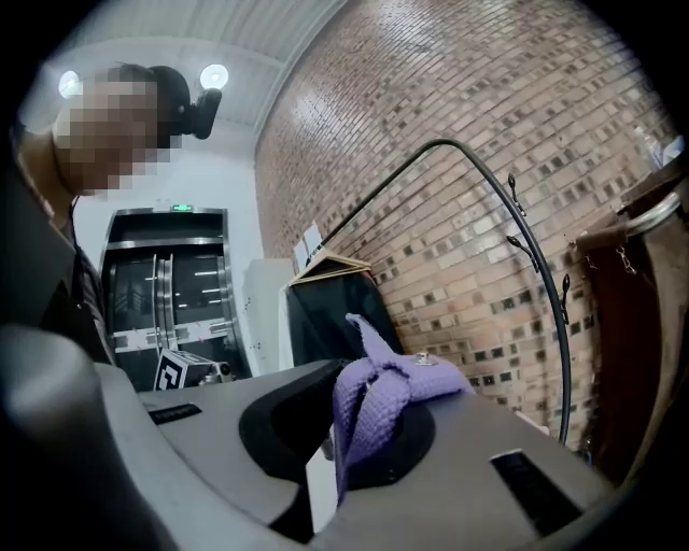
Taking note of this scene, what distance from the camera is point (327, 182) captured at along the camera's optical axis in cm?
115.5

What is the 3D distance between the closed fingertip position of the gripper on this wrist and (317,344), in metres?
0.636

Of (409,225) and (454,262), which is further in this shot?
(409,225)

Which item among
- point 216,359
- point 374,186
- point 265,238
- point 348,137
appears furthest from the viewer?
point 265,238

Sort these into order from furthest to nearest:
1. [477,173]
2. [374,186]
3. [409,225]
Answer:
[374,186] → [409,225] → [477,173]

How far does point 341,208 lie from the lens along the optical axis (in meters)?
1.066

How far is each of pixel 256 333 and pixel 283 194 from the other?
1.593 m

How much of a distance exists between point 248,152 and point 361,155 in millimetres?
3904

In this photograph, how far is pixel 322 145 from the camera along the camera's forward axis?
3.872ft

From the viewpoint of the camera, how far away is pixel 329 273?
33.50 inches

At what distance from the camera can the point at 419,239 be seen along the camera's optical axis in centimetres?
70.7

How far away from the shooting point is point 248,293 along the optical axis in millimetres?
1575

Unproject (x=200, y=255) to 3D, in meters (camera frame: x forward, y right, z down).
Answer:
(2.008, -2.190, -0.306)

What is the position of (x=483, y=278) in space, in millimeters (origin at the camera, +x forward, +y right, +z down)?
(517, 539, 10)

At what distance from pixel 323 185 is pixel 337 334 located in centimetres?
110.5

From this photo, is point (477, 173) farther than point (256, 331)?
No

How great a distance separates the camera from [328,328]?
0.726 m

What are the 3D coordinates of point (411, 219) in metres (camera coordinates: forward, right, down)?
(0.723, 0.323, -0.271)

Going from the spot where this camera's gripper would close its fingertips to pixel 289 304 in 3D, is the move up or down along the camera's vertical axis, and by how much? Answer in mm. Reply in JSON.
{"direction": "down", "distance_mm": 87}

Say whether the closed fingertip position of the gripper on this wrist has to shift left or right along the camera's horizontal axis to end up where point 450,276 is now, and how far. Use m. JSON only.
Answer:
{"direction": "right", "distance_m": 0.455}

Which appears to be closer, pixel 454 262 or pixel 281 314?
pixel 454 262

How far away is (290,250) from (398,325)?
1354mm

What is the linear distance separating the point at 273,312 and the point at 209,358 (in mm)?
1381

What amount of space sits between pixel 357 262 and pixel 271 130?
3173mm

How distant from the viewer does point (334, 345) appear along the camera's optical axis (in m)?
0.699

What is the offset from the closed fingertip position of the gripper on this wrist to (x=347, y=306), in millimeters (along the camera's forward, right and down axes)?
(683, 21, 97)

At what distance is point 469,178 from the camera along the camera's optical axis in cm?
50.6
